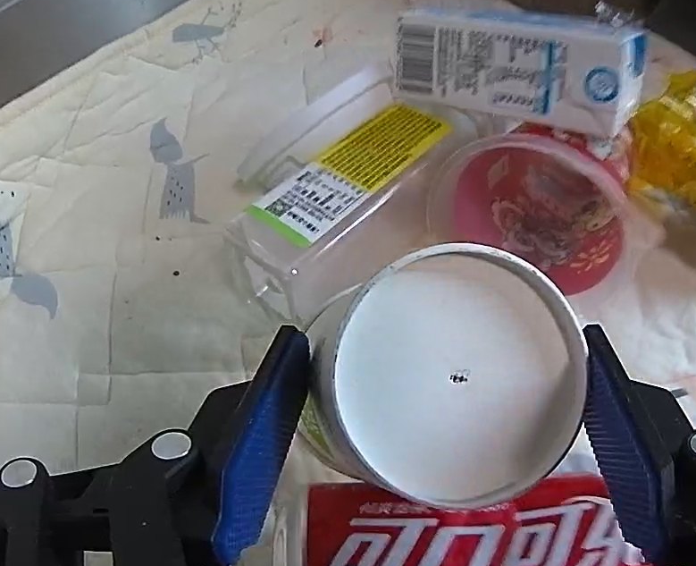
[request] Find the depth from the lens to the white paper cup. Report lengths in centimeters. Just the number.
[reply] 10.1
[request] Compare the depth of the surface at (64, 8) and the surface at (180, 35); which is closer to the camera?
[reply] surface at (64, 8)
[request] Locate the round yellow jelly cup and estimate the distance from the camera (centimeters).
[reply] Not in this picture
